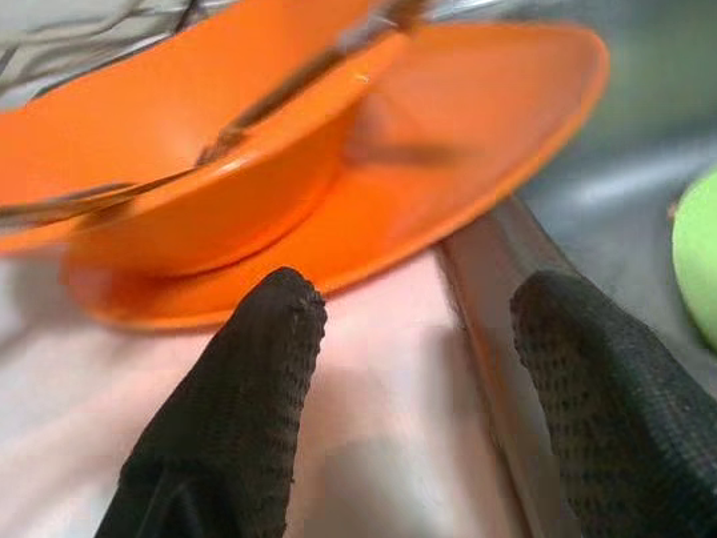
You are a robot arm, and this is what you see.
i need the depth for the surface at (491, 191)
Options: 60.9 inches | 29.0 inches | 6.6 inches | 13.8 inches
6.6 inches

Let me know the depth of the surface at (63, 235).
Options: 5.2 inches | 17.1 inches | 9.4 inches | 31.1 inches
5.2 inches

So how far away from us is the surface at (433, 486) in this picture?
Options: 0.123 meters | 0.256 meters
0.123 meters

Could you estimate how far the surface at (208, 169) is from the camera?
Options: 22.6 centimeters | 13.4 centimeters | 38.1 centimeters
13.4 centimeters

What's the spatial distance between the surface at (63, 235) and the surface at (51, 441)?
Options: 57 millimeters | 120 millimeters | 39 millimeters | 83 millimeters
83 millimeters

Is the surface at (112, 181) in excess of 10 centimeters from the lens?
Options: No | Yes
Yes

